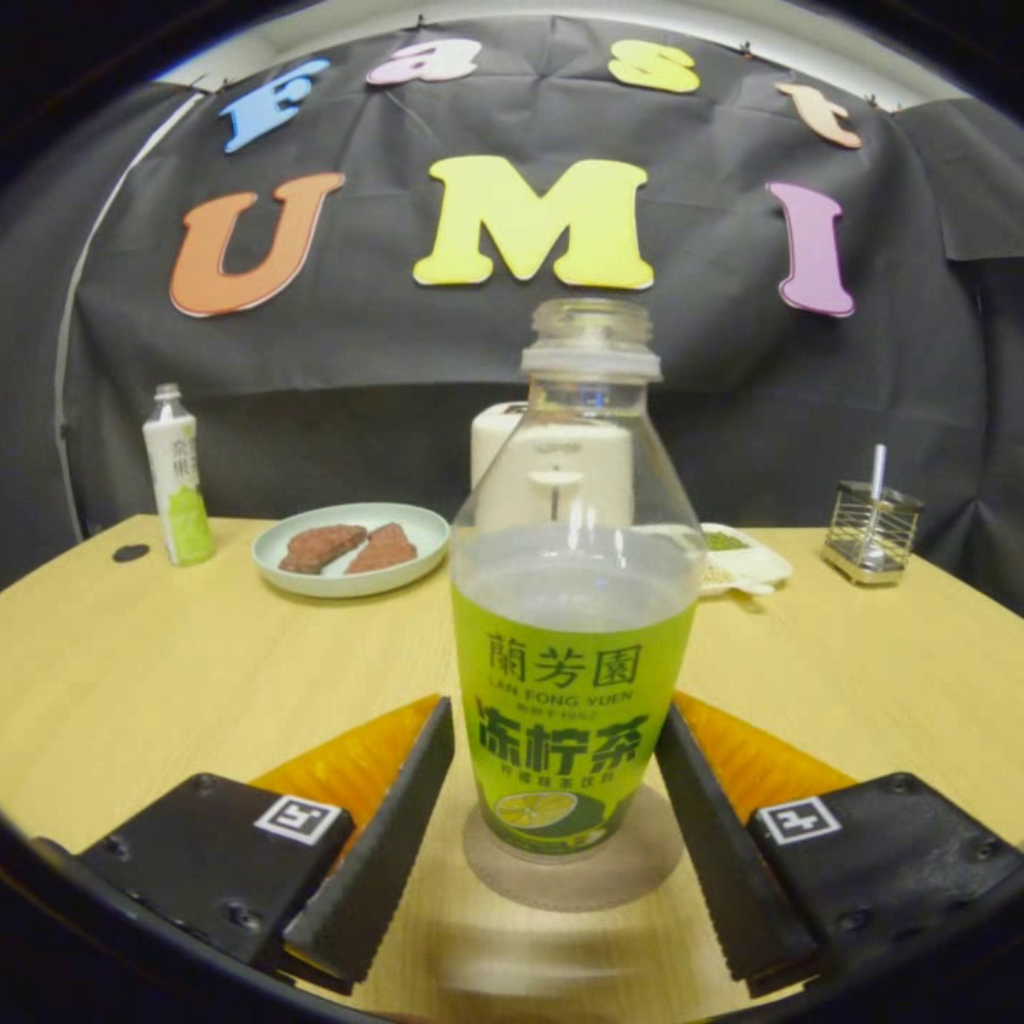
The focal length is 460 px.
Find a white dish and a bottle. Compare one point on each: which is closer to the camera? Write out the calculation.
White dish: pixel (329, 585), depth ≈ 33.2 cm
Bottle: pixel (576, 563), depth ≈ 9.5 cm
Comparison: 9.5 < 33.2
Answer: bottle
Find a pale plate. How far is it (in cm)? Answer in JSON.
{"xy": [753, 563], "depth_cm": 41.1}
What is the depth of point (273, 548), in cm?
39.8
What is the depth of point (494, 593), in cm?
9.8
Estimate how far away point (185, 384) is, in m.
0.469
